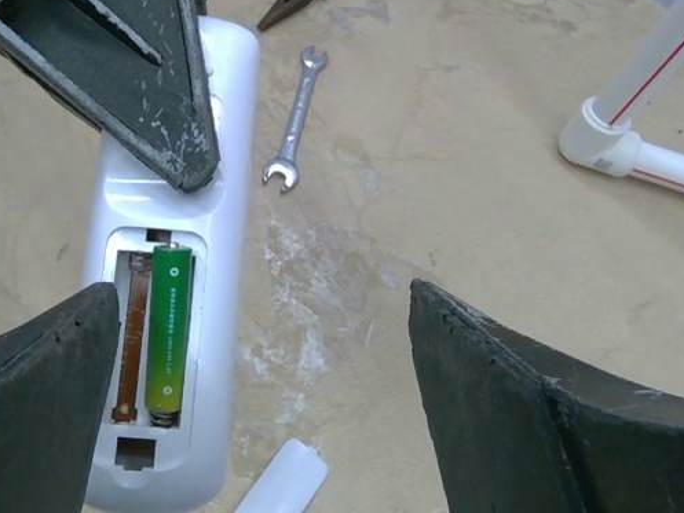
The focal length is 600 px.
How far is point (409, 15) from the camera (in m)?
0.51
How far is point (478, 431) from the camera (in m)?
0.10
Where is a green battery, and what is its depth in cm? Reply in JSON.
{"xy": [172, 273], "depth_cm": 15.7}
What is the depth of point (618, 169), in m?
0.42
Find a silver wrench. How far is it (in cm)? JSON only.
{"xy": [282, 165], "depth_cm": 41.6}
